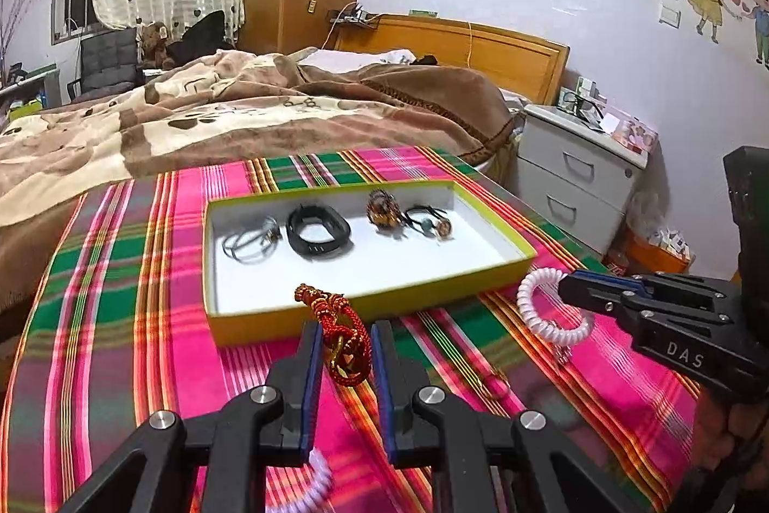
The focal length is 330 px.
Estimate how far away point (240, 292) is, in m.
0.250
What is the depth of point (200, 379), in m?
0.185
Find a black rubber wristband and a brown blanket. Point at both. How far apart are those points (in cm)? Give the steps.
Black rubber wristband: pixel (336, 225), depth ≈ 31.4 cm
Brown blanket: pixel (231, 105), depth ≈ 91.8 cm
Offset across the image ≈ 53.8 cm
Depth offset = 91.8 − 31.4 = 60.4 cm
Total distance = √(offset across the image² + depth offset²) = √(53.8² + 60.4²) = 80.9 cm
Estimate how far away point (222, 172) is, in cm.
42.4
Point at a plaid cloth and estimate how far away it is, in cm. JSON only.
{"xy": [116, 343], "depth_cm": 19.2}
